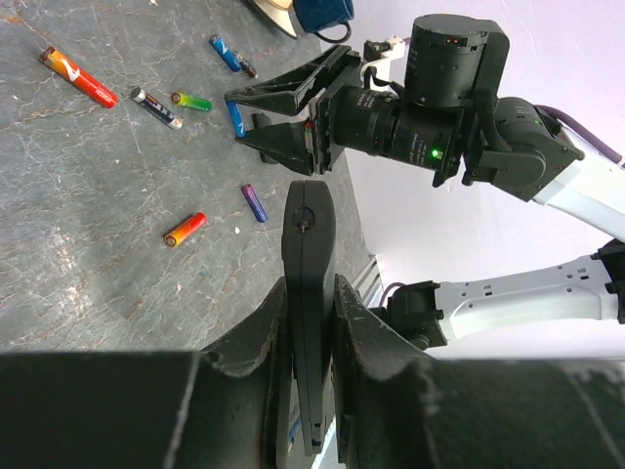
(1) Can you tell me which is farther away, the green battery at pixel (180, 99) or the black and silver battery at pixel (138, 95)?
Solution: the green battery
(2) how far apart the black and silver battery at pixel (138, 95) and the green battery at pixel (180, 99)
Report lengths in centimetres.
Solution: 4.6 cm
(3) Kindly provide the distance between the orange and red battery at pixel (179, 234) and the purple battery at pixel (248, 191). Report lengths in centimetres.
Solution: 12.1 cm
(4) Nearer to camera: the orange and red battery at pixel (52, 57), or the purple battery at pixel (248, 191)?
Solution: the orange and red battery
